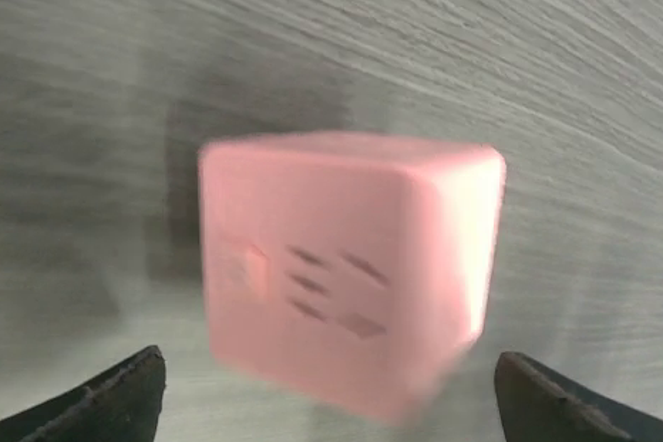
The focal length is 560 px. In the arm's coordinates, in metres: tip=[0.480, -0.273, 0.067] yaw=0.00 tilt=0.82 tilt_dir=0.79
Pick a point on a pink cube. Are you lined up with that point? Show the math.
Pink cube: pixel (347, 329)
Going straight down, the gripper lands at: (334, 361)
Offset right in the image: about -0.009 m (measured parallel to the ground, though from here the point appears right of the landing spot)
Offset up in the image: about 0.017 m
Image right, in the arm's axes = (cos(yaw), sin(yaw)) = (cos(0.00), sin(0.00)) = (1.000, 0.000)
Image up, in the arm's axes = (-sin(yaw), cos(yaw)) = (0.000, 1.000)
Move = offset right * image right + offset up * image up = -0.009 * (1.000, 0.000) + 0.017 * (0.000, 1.000) = (-0.009, 0.017) m
Goal = tip + move = (0.480, -0.273) + (-0.009, 0.017) = (0.471, -0.256) m
Length of the move = sqrt((-0.009)^2 + 0.017^2) = 0.019 m
Lined up (within 0.02 m)? 0.019 < 0.02, so yes
